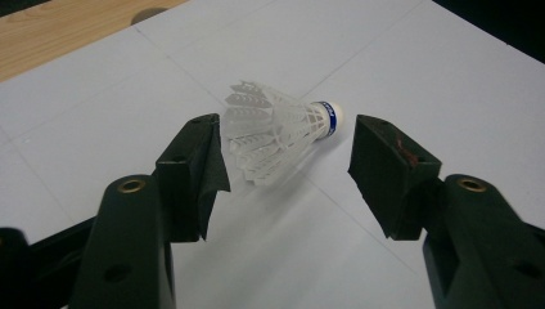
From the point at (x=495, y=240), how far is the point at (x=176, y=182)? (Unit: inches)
Approx. 3.1 in

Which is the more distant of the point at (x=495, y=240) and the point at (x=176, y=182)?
The point at (x=176, y=182)

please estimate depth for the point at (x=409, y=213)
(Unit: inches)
Approx. 3.3 in

